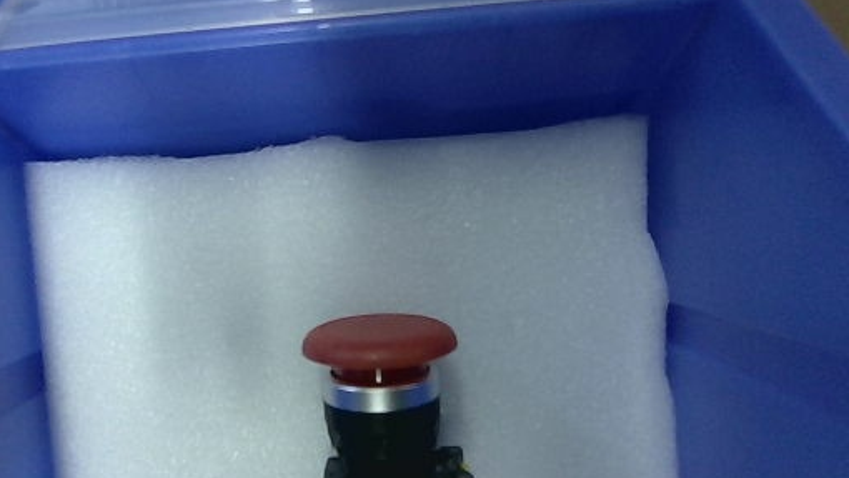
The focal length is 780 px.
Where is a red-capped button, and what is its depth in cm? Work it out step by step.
Position in the image: (378, 342)
Edge pixels: (303, 345), (454, 339)
Span in pixels = sqrt((454 - 303)^2 + (345 - 339)^2) = 151 px
Physical span: about 4.0 cm
Depth = focal length * physical span / span in pixels = 780 * 4.0 / 151 = 20.7 cm
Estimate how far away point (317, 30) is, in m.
0.175
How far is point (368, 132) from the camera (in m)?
0.215
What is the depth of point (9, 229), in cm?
21.1
